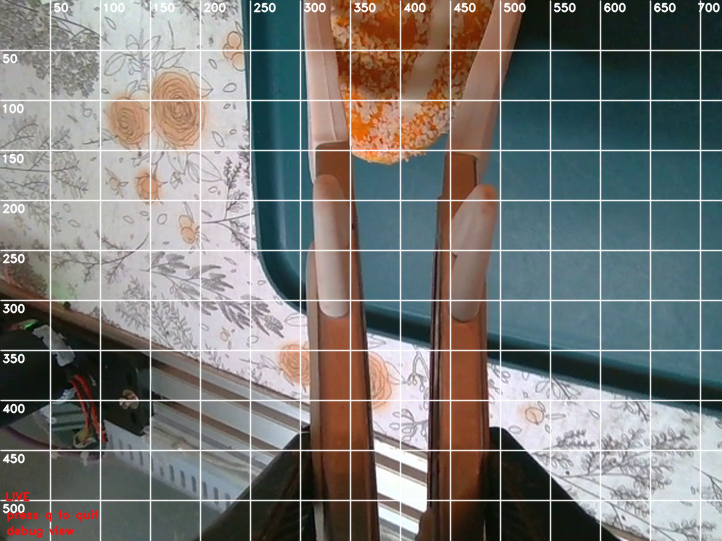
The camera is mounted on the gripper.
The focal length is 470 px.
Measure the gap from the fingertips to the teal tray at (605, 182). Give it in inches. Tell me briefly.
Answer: approx 5.5 inches
